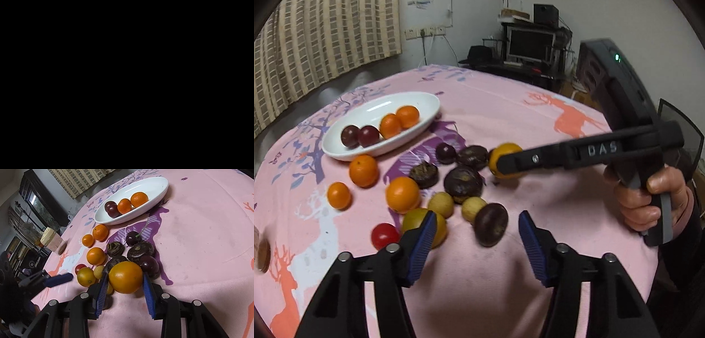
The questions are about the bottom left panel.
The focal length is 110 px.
depth of the tablecloth at column 204, row 237
127 mm
Let's figure out how wide the orange at column 126, row 276 is.
37 mm
Tell me how far into the scene the orange at column 126, row 276 sits, measured from the camera.
105 mm
